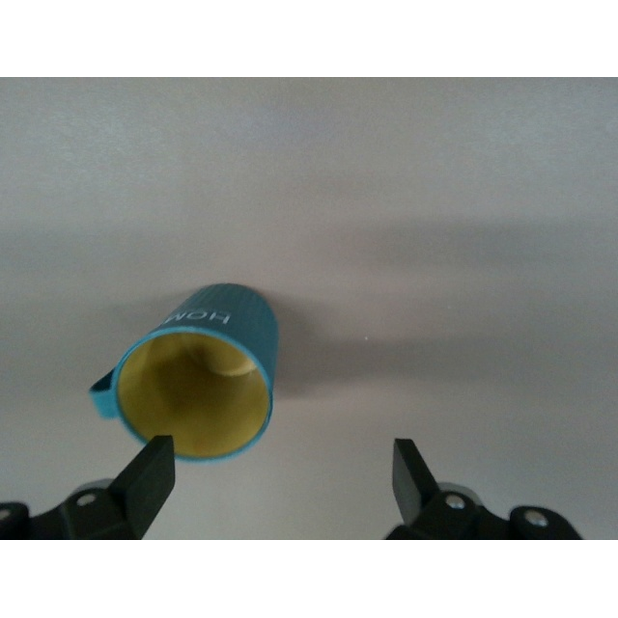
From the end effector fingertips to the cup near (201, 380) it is 134 mm.
